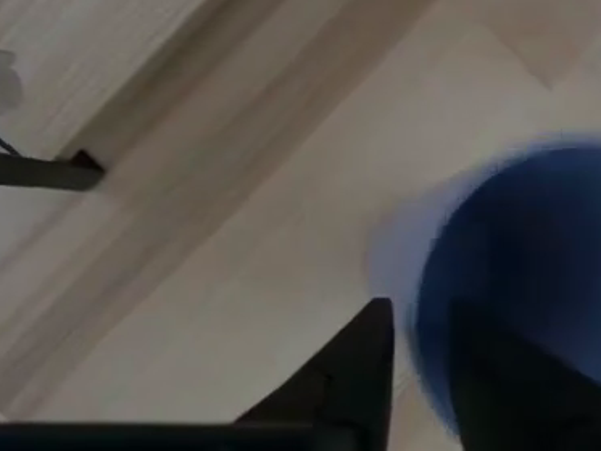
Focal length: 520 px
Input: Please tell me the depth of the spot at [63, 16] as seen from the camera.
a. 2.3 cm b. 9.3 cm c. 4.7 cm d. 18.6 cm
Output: d
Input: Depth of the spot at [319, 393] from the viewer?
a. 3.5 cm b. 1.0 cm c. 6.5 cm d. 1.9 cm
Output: c
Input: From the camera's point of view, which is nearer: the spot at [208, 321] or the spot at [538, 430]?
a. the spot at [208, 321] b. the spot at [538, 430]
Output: b
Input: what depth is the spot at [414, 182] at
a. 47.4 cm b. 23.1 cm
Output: b
